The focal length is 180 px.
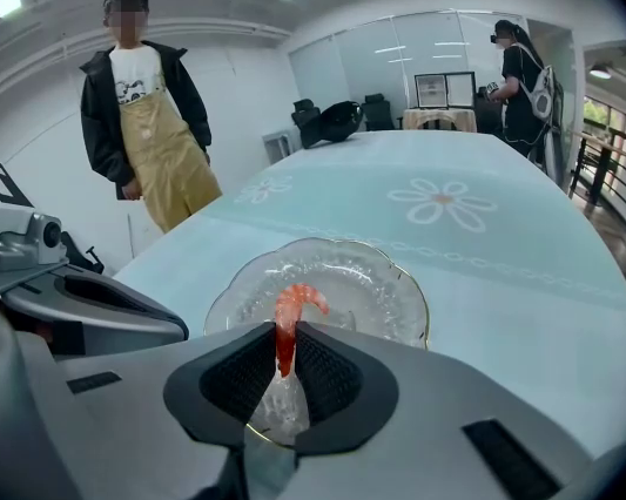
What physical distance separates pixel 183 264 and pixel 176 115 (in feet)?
2.209

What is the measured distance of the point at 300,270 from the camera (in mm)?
162

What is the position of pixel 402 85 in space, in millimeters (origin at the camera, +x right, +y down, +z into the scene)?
(1520, -2578, 2039)

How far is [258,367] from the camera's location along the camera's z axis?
0.087 m

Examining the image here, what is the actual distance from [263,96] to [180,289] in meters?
3.664

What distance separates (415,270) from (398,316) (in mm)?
59

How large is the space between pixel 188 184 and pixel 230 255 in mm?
574

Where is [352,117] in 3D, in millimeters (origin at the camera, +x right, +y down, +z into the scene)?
(166, -504, 577)

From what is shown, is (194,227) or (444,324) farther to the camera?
(194,227)

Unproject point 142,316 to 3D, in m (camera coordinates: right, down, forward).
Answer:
(-0.102, 0.043, 0.077)

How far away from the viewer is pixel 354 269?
0.483 feet

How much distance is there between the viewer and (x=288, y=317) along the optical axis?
112mm

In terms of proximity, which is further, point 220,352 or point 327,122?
point 327,122

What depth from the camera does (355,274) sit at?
14.4 cm

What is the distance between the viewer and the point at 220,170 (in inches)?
93.90

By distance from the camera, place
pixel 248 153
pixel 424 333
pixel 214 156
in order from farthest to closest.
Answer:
1. pixel 248 153
2. pixel 214 156
3. pixel 424 333

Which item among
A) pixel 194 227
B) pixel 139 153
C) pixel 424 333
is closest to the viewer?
pixel 424 333

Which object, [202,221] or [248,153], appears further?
[248,153]

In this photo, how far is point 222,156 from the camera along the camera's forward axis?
2334 mm

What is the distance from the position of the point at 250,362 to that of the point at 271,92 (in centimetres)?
391.8

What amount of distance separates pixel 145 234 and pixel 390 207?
8.983 ft

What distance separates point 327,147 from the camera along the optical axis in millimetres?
623

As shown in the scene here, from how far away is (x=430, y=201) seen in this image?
0.222 meters
